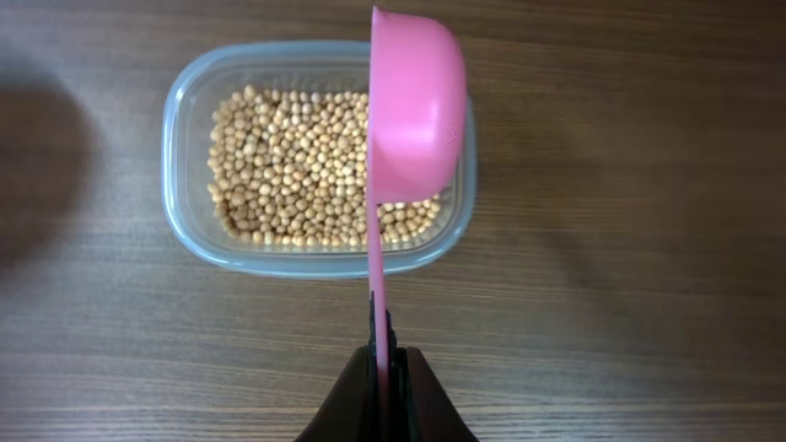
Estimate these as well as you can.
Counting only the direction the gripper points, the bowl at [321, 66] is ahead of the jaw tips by 16 centimetres.
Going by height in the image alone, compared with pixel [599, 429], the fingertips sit higher.
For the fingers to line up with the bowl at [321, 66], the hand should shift 4 centimetres left.
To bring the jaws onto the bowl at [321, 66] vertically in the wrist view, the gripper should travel 6 centimetres up.
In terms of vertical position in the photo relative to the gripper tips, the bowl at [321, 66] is further up.
